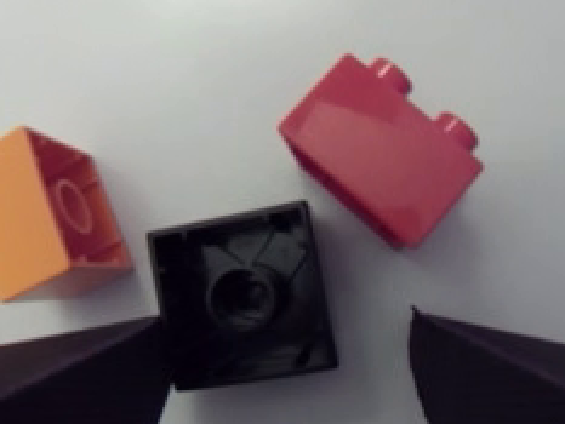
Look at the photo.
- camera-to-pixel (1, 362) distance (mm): 59
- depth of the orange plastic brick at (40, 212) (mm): 99
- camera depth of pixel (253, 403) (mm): 121
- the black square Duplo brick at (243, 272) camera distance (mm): 98
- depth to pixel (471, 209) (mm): 118
